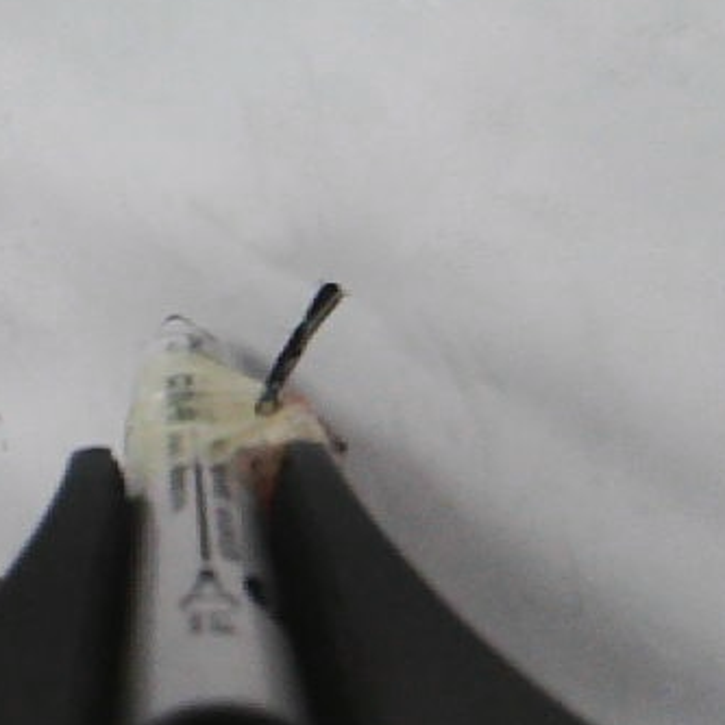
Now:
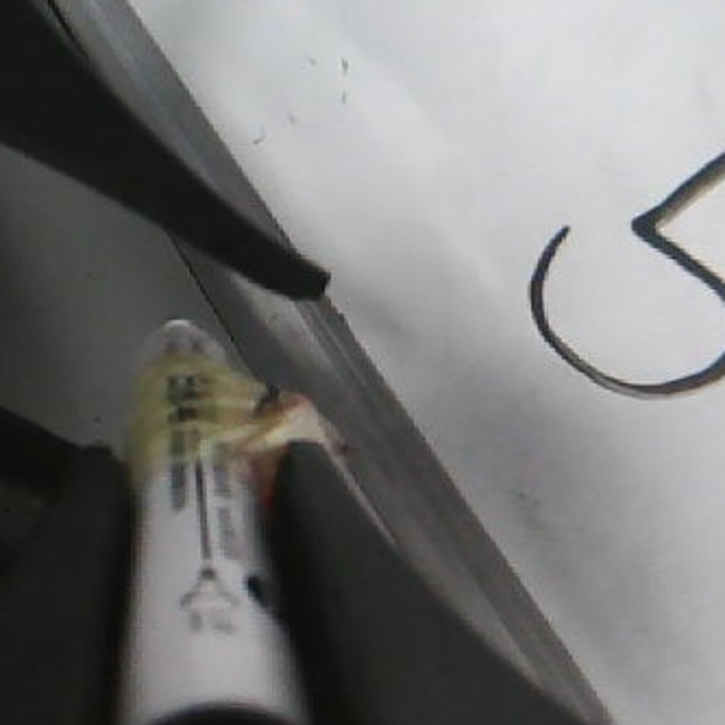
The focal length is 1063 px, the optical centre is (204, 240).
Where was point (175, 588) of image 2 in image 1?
moved
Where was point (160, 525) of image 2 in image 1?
moved
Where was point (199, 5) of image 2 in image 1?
out of view
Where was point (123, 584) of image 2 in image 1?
on the gripper
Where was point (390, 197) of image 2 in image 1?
hidden
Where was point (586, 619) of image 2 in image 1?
out of view
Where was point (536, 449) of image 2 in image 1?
hidden
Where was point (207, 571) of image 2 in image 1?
moved
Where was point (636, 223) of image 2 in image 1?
hidden
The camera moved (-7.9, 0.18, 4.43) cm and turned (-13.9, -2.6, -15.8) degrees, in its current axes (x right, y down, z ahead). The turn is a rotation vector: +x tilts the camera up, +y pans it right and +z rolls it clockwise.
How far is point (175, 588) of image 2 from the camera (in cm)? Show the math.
Match in image 1: it moved, so can't triangulate
Estimated depth ≈ 8.3 cm
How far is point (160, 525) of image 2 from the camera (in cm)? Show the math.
Match in image 1: it moved, so can't triangulate
Estimated depth ≈ 9.3 cm
